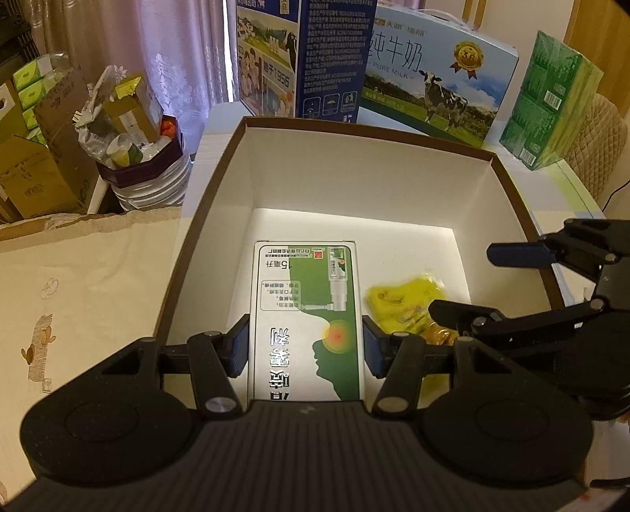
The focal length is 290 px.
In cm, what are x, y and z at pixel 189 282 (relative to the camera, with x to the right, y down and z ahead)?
(-6.7, 1.8, 15.4)

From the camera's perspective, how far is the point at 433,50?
330 millimetres

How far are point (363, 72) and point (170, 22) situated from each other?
1.163m

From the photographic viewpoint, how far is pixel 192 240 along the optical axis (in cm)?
15.8

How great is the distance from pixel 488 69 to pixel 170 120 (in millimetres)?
905

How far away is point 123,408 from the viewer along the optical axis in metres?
0.050

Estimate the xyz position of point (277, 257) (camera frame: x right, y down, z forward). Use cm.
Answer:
(-1.4, 0.3, 13.4)

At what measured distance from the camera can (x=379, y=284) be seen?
270 mm

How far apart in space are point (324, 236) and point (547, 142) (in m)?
0.453

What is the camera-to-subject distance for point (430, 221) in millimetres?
307

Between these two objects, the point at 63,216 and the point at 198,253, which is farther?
the point at 63,216

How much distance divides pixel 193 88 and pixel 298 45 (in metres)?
1.178

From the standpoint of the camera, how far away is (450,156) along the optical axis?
239 mm

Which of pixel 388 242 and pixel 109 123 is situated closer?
pixel 388 242

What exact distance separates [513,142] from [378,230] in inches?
15.01

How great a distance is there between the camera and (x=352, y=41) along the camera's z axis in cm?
25.2

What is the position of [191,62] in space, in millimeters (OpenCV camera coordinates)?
(-526, -839, 1042)

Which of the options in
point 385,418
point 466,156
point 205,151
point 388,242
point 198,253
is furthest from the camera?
point 205,151

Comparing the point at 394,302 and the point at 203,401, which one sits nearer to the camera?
the point at 203,401

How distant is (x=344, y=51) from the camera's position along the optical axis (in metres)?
0.259

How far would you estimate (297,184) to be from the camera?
0.932 feet

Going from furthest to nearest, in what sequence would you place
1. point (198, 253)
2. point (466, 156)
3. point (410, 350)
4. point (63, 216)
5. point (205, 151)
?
1. point (63, 216)
2. point (205, 151)
3. point (466, 156)
4. point (198, 253)
5. point (410, 350)

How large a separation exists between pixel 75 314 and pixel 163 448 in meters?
0.669
